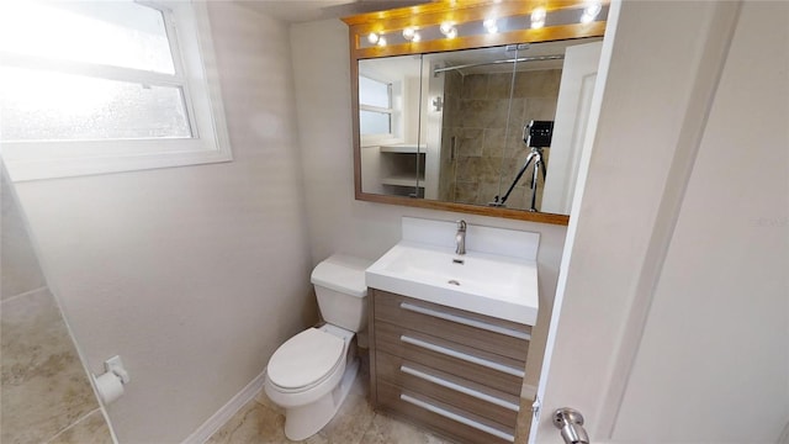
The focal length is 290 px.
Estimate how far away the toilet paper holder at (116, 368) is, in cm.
104.8
